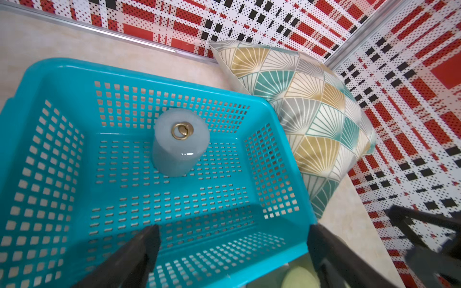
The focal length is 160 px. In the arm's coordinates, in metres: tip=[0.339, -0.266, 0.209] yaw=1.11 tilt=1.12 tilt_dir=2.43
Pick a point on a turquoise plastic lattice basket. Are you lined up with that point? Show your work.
Turquoise plastic lattice basket: at (85, 190)
Going straight down, the gripper lands at: (171, 248)
Offset right in the image ≈ -0.129 m
Offset up in the image ≈ 0.062 m
Image right, in the arm's axes = (cos(yaw), sin(yaw)) = (cos(1.11), sin(1.11)) = (0.445, 0.896)
Image up, in the arm's axes = (-sin(yaw), cos(yaw)) = (-0.896, 0.445)
Move = offset right × image right + offset up × image up = -0.129 × (0.445, 0.896) + 0.062 × (-0.896, 0.445) = (-0.113, -0.088) m
Target = tip + move = (0.339, -0.266) + (-0.113, -0.088) = (0.226, -0.354) m
Length of the move = √((-0.113)² + (-0.088)²) = 0.143 m
Lined up (within 0.02 m)? 0.143 ≥ 0.02, so no
